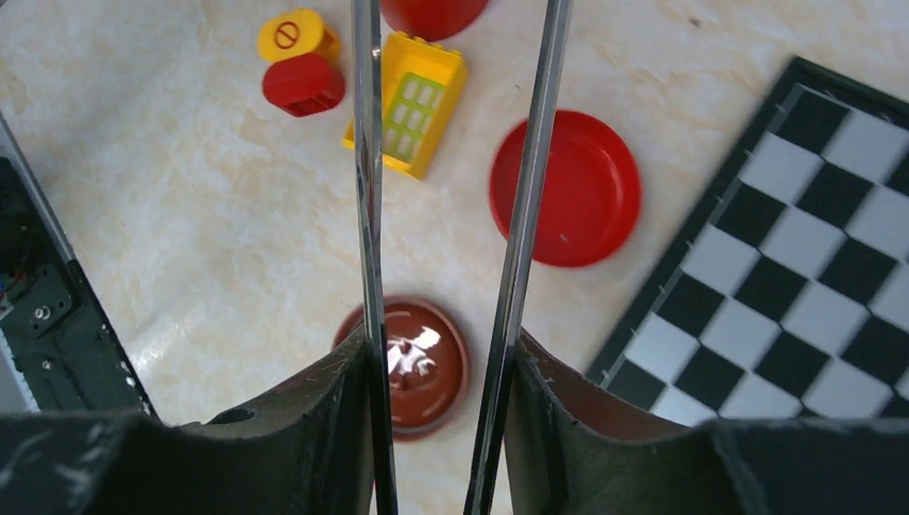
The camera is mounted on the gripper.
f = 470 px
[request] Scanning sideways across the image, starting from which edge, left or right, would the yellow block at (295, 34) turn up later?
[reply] right
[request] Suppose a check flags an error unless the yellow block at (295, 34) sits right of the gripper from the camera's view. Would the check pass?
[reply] no
